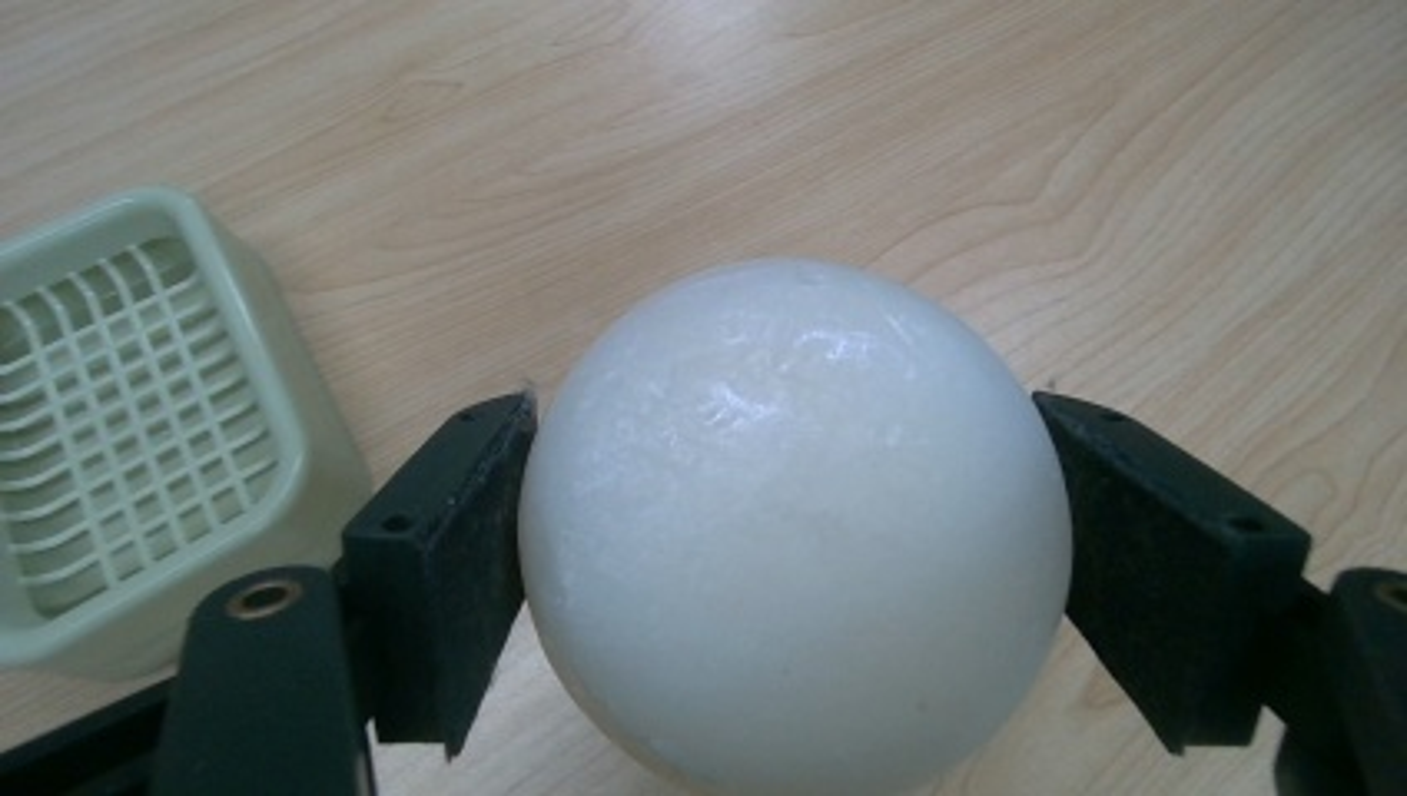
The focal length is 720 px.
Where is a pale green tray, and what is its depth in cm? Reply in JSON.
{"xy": [184, 472], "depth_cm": 18.8}
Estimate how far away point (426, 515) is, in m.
0.069
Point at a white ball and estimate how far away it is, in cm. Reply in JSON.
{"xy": [794, 522], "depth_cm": 7.3}
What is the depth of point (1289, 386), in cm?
21.5
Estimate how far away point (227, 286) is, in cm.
19.6
